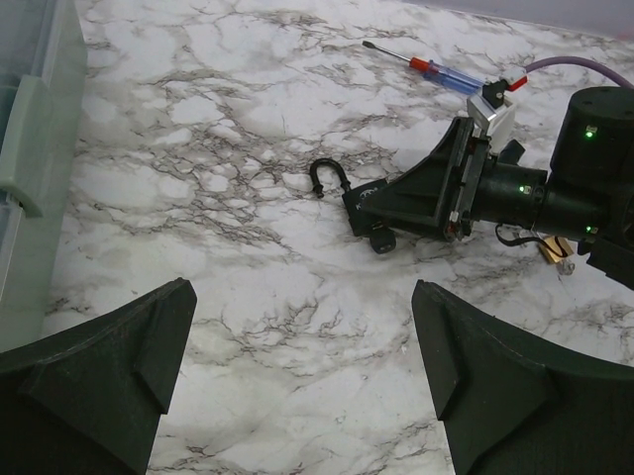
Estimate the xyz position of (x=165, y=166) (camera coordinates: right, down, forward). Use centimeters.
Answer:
(-16.5, -8.1, 41.3)

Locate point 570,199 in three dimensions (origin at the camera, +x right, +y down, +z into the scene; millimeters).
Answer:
(207, -36, 319)

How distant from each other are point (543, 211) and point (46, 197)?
0.401 metres

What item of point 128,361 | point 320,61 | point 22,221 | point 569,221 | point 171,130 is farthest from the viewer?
point 320,61

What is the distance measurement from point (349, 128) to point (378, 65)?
0.126 meters

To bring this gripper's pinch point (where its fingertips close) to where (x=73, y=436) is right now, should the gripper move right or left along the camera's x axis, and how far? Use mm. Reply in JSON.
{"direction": "left", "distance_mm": 44}

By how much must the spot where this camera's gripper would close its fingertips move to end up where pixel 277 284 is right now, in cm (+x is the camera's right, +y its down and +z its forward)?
(-3.6, 2.4, 24.5)

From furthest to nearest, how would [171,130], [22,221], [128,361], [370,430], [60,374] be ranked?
[171,130]
[370,430]
[22,221]
[128,361]
[60,374]

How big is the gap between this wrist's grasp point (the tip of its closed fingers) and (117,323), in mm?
68

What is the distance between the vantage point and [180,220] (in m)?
0.396

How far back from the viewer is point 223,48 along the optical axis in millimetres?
491

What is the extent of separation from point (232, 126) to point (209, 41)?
13.3 centimetres

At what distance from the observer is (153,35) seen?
47.4cm

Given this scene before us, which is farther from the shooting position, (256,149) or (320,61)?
(320,61)

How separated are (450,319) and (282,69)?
1.531ft

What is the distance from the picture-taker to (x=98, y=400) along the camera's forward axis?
0.087 m

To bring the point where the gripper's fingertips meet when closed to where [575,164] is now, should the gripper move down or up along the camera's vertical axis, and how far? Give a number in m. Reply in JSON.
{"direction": "up", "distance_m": 0.079}

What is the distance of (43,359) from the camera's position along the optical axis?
2.95 inches

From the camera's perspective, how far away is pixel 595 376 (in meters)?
0.060

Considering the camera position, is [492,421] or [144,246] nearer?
[492,421]

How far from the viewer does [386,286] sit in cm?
42.0

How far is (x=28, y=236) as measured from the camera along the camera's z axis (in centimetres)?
27.6

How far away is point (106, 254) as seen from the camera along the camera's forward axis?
367mm

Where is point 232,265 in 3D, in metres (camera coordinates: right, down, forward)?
(-0.088, 0.023, 0.390)

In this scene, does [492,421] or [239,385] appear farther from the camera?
[239,385]

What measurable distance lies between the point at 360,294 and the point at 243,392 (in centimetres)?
15.1

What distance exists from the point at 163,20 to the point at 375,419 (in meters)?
0.529
